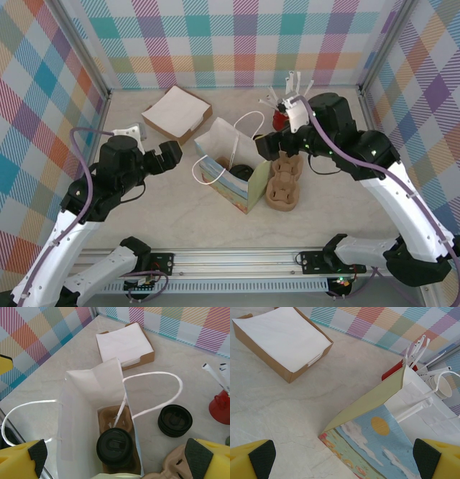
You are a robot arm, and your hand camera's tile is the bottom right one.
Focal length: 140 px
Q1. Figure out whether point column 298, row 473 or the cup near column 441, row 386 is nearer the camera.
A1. Point column 298, row 473.

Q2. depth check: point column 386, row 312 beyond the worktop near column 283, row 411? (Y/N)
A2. Y.

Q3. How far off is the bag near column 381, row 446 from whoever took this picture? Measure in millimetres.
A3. Approximately 218 mm.

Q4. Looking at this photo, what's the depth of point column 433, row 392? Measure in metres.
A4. Approximately 0.241 m.

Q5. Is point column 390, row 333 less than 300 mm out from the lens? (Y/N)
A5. N.

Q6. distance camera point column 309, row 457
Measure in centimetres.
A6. Approximately 35.9 cm.

